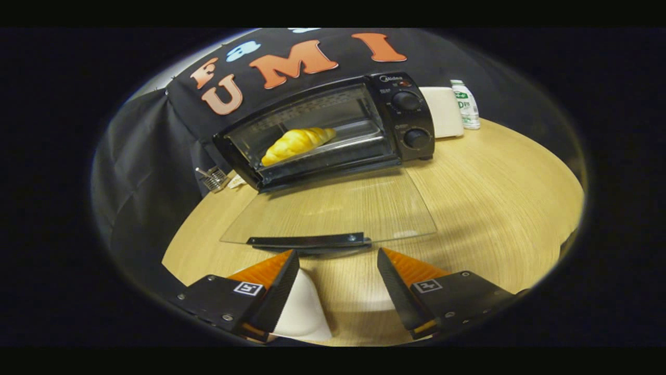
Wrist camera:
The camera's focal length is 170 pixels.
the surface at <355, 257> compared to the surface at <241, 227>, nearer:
surface at <355, 257>
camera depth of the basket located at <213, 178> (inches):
22.7
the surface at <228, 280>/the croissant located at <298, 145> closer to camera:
surface at <228, 280>
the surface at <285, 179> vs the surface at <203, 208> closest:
surface at <285, 179>
